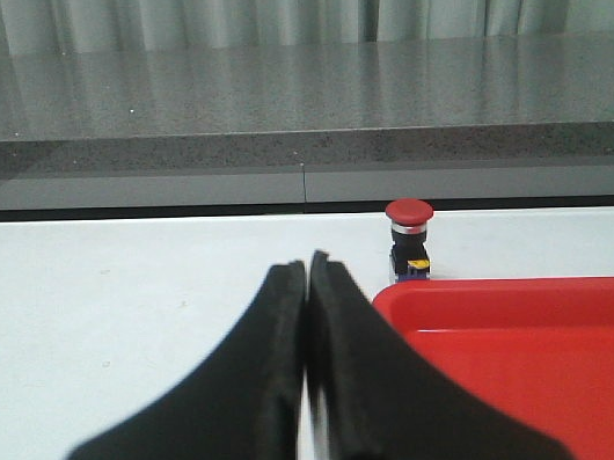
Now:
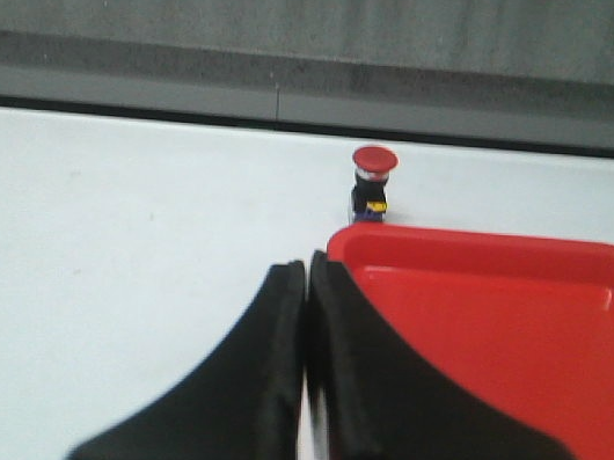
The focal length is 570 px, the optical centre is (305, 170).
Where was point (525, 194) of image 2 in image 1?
[578, 243]
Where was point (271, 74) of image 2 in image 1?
[295, 153]
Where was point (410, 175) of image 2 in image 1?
[452, 238]
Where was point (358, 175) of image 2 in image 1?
[394, 231]
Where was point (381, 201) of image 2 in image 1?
[423, 258]
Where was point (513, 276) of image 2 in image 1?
[584, 323]
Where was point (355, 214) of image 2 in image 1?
[397, 277]
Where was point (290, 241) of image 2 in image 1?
hidden
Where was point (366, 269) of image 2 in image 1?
[417, 331]
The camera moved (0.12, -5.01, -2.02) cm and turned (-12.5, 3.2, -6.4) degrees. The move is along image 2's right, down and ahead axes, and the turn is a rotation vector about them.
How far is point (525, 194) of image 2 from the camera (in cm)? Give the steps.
Same point in image 1: (578, 243)
Lens distortion: small
Without the rotation = (578, 243) rotated by (12.5, -3.2, 6.4) degrees = (535, 145)
Shift in y = 145 - 194 = -49 px
Pixels from centre = 145 - 170 = -25 px
Depth = (focal length × move down - pixels from centre × move ahead) / shift = (570 × (-5.01) - (-25) × (-2.02)) / (-49) = (-2855.7 - 50.5) / (-49) = -2906.2 / (-49) = 59.3 cm
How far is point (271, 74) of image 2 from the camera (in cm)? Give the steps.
Same point in image 1: (295, 153)
Lens distortion: small
Without the rotation = (295, 153) rotated by (12.5, -3.2, 6.4) degrees = (271, 23)
Shift in y = 23 - 74 = -51 px
Pixels from centre = 23 - 170 = -147 px
Depth = (focal length × move down - pixels from centre × move ahead) / shift = (570 × (-5.01) - (-147) × (-2.02)) / (-51) = (-2855.7 - 296.94) / (-51) = -3152.64 / (-51) = 61.8 cm
